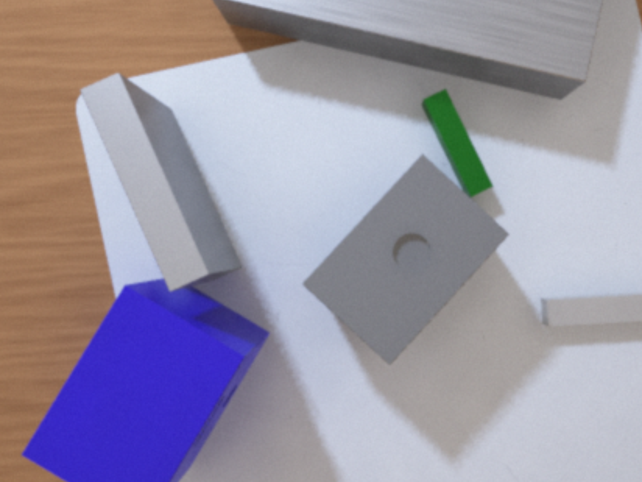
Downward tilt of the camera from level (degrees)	85 deg
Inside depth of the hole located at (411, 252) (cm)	0.3 centimetres
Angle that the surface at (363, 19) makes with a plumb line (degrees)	90 deg
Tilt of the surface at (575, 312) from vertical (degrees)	90 deg
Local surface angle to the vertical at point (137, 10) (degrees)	90 deg
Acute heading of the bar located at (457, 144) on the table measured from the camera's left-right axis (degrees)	64 deg
